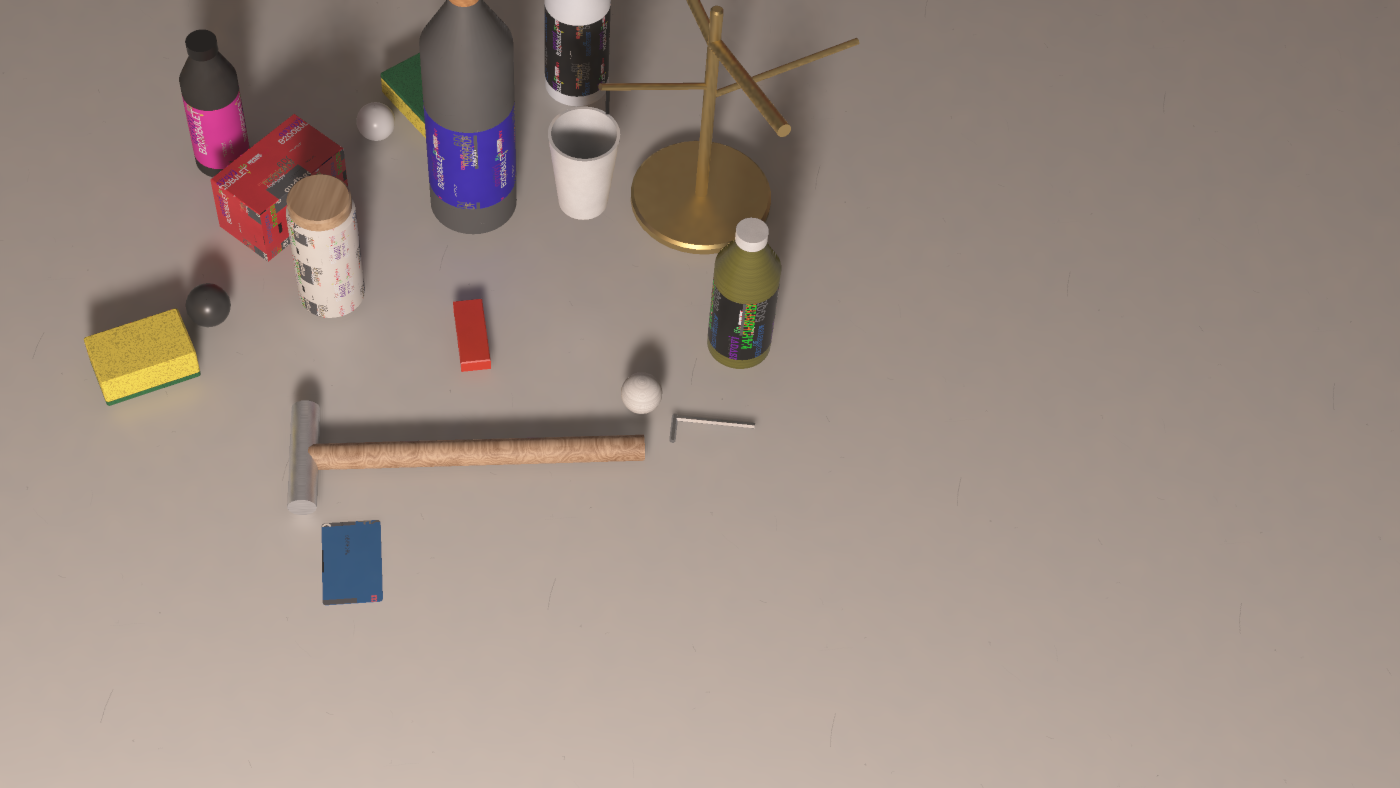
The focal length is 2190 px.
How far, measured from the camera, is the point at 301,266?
208.7 centimetres

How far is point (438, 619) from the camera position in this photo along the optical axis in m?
1.969

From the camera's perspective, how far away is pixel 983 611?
6.576 ft

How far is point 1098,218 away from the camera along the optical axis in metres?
2.276

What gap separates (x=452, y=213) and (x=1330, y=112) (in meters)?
0.960

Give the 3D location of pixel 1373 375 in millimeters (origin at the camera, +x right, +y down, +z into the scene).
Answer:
(671, -18, 2181)

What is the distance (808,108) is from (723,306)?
0.361m

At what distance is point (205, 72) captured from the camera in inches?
83.79

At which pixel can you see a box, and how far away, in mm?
(270, 181), 2147 mm

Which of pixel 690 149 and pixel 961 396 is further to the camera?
pixel 690 149

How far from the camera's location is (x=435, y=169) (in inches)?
85.02

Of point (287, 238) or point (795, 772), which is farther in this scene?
point (287, 238)

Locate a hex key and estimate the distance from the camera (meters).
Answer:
[704,421], 2.100 meters

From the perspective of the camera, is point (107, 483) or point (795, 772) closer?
point (795, 772)

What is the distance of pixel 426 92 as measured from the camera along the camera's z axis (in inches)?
81.74

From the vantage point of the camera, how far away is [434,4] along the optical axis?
2.396 metres

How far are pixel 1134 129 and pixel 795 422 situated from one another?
54.2 cm

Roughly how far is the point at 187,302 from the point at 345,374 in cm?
16.7

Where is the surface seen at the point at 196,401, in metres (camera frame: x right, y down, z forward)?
(-0.480, 0.007, 2.087)
